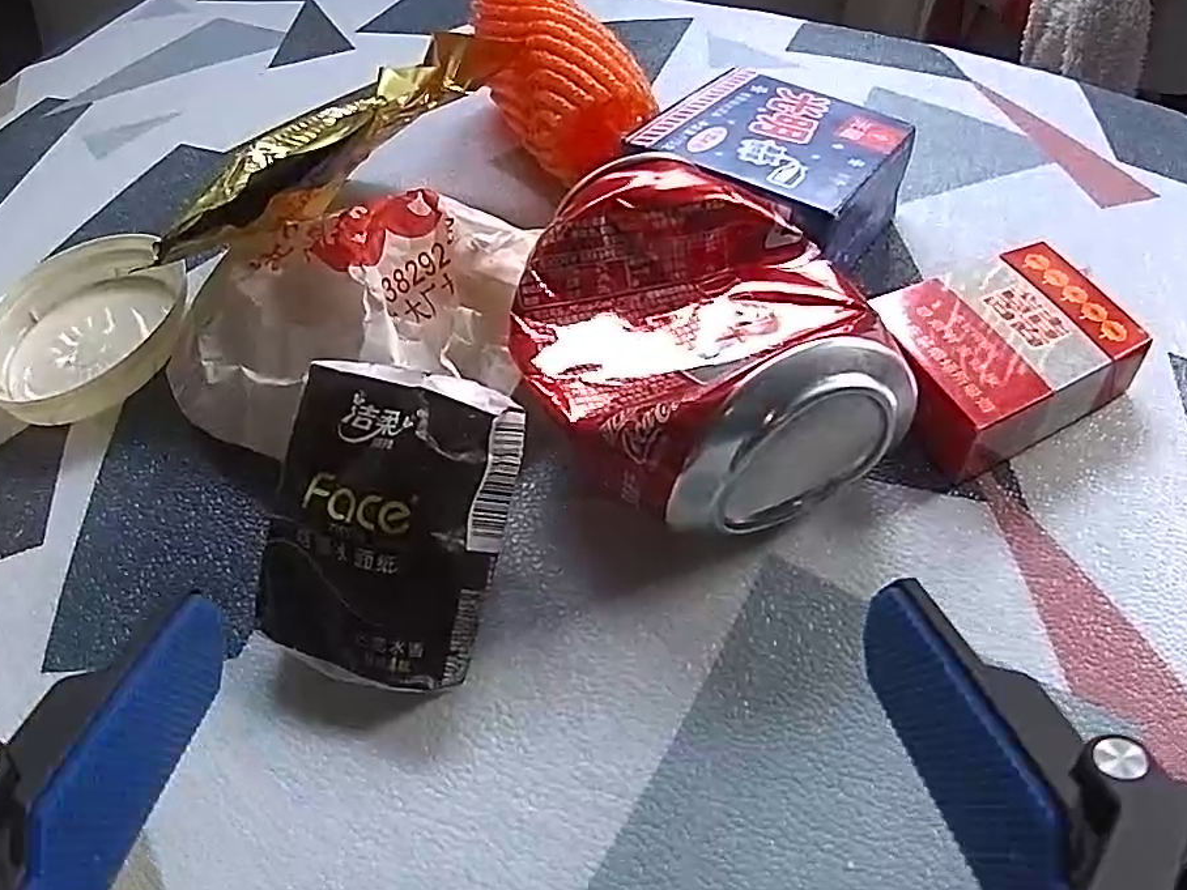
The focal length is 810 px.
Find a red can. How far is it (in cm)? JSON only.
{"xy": [724, 378], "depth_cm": 16.8}
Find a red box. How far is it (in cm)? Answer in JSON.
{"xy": [1015, 349], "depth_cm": 20.7}
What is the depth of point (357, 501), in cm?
16.7
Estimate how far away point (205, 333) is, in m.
0.226
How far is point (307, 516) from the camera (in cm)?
17.0
